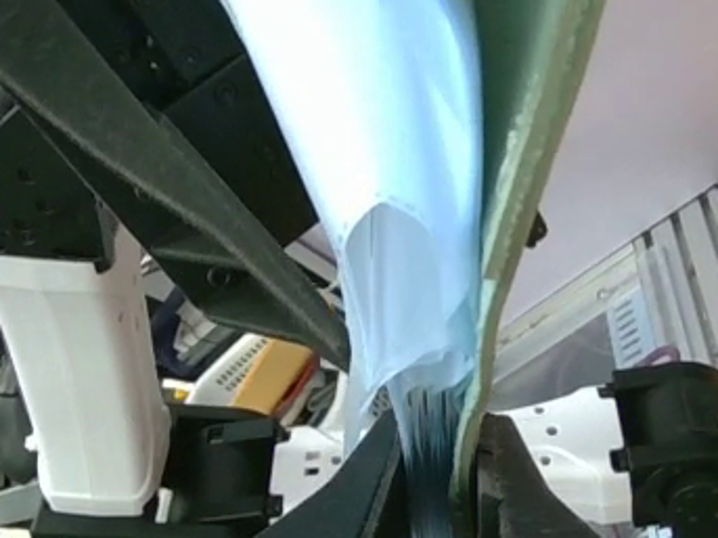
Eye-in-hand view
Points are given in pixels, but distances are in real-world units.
[INFO] distance pixel [208, 463] to pixel [652, 174]: 0.44 m.
[INFO] 3D distance between pixel [654, 275] and pixel [654, 245]: 0.03 m.
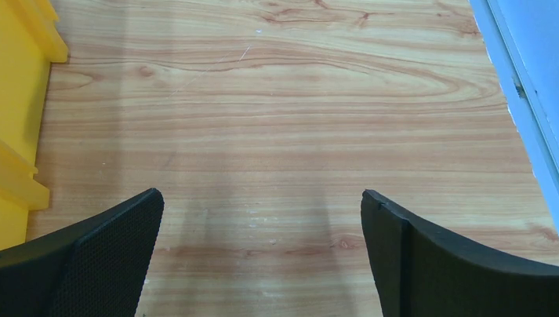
[INFO] distance pixel [249, 178] to pixel [267, 21]: 0.12 m.
[INFO] 3D distance between pixel [96, 138] and pixel [218, 88]: 0.08 m.
